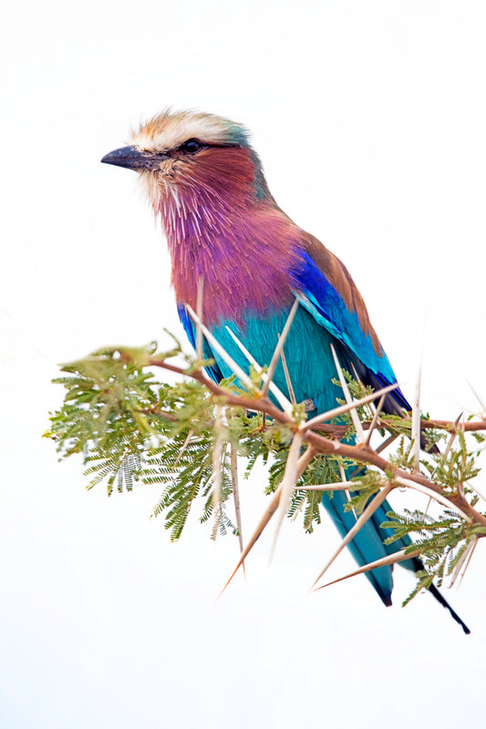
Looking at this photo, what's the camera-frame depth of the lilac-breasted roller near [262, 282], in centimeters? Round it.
48 cm.
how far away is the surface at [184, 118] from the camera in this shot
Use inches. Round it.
21 in or so.
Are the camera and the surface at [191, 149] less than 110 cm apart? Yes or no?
yes
